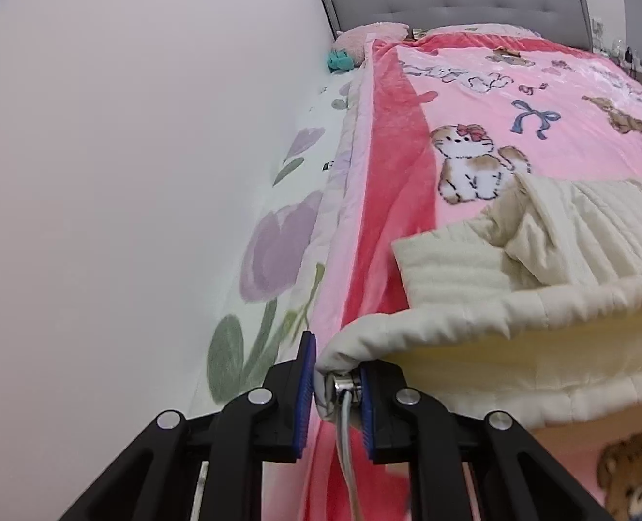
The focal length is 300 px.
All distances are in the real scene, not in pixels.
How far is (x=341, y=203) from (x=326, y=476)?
0.43 m

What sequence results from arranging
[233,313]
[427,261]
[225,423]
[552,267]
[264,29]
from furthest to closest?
[264,29] > [233,313] > [427,261] > [552,267] > [225,423]

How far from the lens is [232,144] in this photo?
1.953 ft

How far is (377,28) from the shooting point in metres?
1.10

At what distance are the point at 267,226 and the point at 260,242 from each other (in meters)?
0.05

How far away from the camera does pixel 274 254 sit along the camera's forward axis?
556mm

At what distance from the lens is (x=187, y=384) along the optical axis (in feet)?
1.40

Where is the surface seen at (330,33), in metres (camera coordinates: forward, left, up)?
(1.285, -0.031, 1.254)

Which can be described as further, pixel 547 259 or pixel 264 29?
pixel 264 29

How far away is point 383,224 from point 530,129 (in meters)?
0.43

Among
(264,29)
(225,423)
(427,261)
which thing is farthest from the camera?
(264,29)

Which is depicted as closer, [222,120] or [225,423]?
[225,423]

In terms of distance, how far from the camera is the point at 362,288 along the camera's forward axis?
378 mm

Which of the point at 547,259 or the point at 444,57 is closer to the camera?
the point at 547,259

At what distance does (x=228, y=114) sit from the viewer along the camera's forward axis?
0.58m

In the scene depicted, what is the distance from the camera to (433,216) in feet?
1.39

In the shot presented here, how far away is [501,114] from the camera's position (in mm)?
538

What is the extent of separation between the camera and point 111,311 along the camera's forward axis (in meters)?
0.32

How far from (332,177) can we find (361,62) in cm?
89.1

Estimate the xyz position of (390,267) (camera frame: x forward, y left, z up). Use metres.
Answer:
(0.372, -0.088, -0.009)

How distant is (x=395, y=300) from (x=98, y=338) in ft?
1.25

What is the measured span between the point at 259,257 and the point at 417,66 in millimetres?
880

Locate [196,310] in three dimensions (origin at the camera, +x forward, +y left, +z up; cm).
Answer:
(48.1, 21.7, -8.6)
